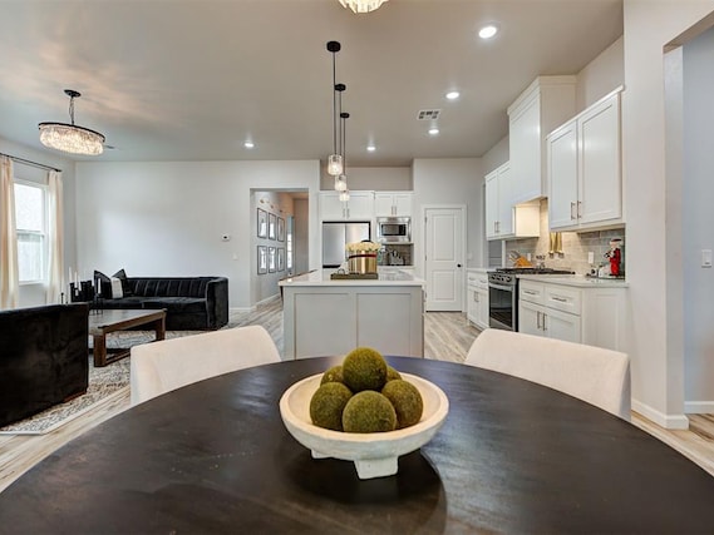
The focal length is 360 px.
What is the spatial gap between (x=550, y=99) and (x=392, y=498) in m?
4.40

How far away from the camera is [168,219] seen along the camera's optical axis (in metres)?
6.98

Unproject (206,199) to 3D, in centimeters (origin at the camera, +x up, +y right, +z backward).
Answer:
(132, -294, -698)

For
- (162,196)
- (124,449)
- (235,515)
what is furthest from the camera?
(162,196)

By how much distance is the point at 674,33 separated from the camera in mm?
2151

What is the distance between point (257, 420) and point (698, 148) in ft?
10.7

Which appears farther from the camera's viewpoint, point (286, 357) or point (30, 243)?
point (30, 243)

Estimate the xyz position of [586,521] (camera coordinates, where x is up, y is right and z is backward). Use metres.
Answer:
(-0.33, 0.30, -0.45)

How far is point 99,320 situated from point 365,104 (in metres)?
3.83

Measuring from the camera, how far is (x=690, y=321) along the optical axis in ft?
7.93

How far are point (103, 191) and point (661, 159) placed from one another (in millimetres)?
8397

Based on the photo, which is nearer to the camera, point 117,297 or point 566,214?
point 566,214

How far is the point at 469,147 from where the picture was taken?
612cm

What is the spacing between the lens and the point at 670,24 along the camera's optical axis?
7.14 ft

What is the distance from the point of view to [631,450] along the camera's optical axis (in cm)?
62

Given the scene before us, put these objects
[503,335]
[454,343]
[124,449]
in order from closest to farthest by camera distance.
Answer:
[124,449] → [503,335] → [454,343]

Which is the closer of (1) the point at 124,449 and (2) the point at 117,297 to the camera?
(1) the point at 124,449

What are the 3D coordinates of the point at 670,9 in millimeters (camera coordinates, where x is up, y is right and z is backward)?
(1591, 1931, -2170)

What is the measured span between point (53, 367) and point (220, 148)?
4.57 m

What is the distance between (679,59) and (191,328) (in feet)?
19.3

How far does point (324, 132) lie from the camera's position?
5392 mm

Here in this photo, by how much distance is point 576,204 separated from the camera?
3119mm

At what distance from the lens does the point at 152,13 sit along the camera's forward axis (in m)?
2.77
